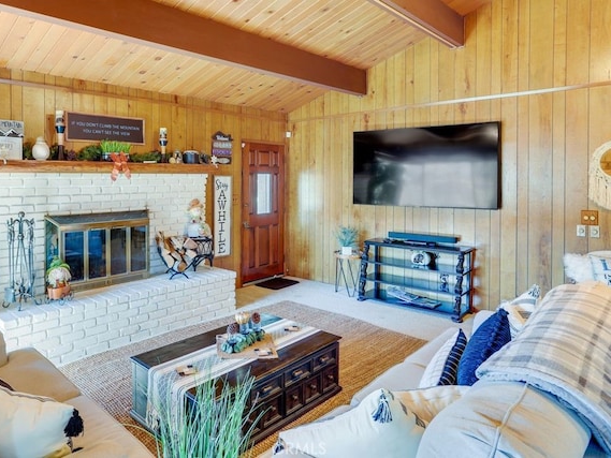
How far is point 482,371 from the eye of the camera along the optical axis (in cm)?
118

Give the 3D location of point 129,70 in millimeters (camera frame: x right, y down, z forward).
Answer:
(-1704, -1538, 4290)

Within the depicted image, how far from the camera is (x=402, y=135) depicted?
17.3 feet

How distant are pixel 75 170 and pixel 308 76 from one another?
2.48 meters

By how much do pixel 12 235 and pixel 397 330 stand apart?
3.61 m

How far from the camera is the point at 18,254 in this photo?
3.91 metres

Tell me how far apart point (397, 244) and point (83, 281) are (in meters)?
3.30

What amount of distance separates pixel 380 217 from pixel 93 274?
11.0 feet

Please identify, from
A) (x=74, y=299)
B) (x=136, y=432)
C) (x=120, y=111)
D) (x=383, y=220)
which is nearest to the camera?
(x=136, y=432)

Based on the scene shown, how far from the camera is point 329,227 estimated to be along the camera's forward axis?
6218mm

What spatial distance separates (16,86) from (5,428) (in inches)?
140

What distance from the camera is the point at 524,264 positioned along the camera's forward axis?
4605 mm

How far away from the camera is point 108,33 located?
10.4 ft

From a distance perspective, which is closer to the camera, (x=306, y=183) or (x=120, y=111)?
(x=120, y=111)

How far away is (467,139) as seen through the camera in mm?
4812

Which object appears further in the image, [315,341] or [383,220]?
[383,220]

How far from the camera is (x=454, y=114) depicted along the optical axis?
4.98 metres

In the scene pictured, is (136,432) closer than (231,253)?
Yes

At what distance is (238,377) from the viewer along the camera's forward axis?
237 centimetres

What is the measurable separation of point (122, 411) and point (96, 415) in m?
0.97

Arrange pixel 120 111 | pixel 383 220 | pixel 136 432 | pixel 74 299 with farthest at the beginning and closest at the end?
pixel 383 220 > pixel 120 111 > pixel 74 299 > pixel 136 432

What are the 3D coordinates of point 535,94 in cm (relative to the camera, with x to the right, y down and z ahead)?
(229, -134, 445)

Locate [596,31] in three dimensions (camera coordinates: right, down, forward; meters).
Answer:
(2.65, -1.80, 4.08)
